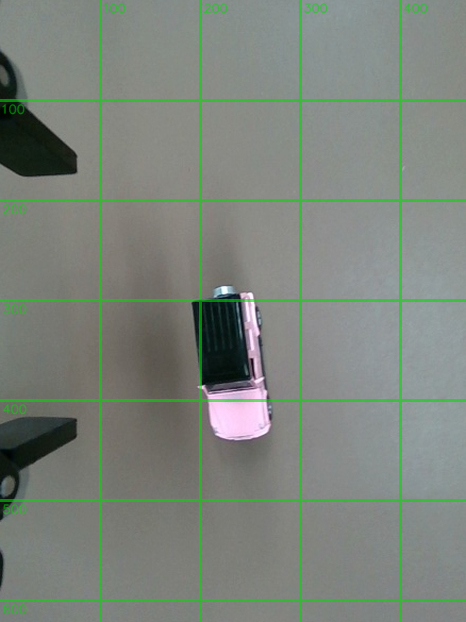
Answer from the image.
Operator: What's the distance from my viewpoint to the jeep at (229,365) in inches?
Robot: 13.2
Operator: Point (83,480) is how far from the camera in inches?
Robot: 15.8
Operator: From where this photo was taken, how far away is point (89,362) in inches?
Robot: 16.3
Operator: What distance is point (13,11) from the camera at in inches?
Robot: 19.4
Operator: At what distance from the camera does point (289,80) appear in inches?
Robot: 15.6
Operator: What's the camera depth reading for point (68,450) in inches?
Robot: 16.1
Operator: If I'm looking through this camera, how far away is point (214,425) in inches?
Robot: 13.8
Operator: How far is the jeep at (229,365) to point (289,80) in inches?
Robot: 10.9
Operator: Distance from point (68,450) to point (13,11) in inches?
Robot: 20.2
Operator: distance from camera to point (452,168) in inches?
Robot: 13.8
